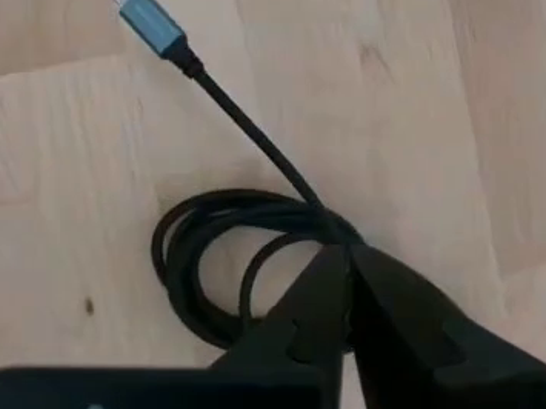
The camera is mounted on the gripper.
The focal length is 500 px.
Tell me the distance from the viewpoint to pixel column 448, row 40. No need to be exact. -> 21 cm
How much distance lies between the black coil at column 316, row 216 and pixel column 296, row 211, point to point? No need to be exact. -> 1 cm
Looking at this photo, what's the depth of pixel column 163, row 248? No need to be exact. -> 20 cm
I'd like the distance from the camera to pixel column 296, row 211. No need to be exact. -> 20 cm
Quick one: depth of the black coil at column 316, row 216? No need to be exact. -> 20 cm
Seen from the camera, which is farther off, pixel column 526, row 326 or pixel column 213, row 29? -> Pixel column 526, row 326
